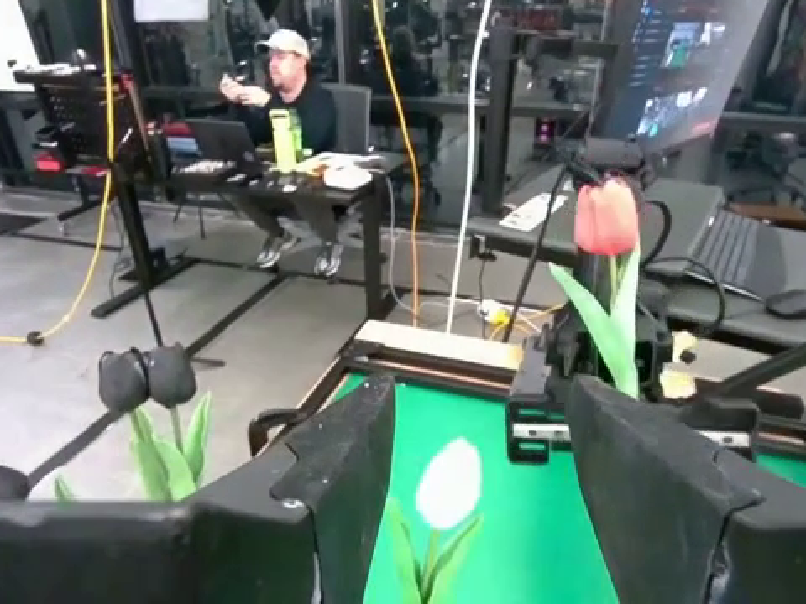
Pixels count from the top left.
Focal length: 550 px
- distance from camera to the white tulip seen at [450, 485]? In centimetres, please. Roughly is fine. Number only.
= 30
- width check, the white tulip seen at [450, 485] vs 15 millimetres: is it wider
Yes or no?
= yes
